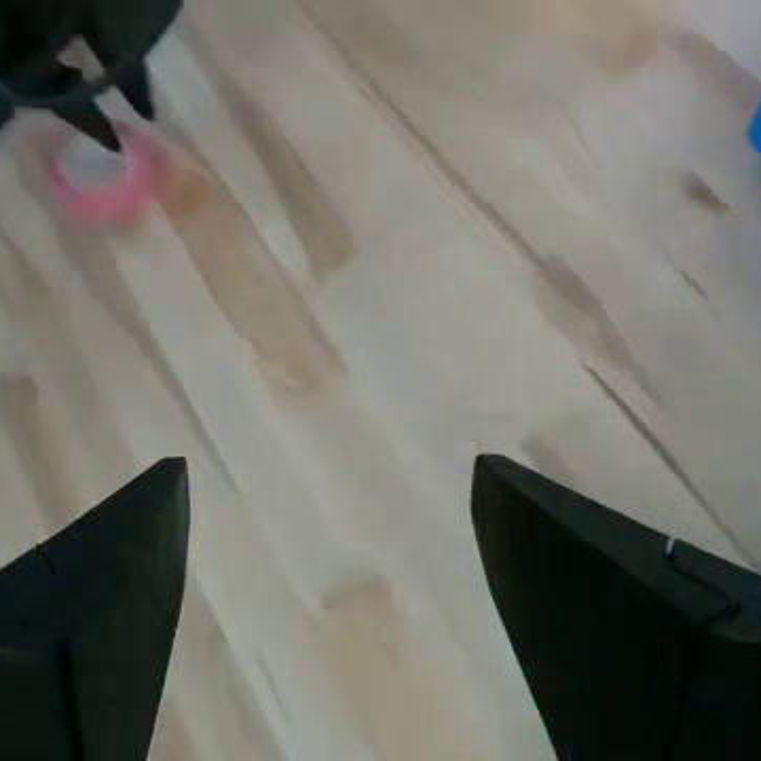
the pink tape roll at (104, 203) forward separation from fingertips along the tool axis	0.363 metres
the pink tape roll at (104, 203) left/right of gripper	Left
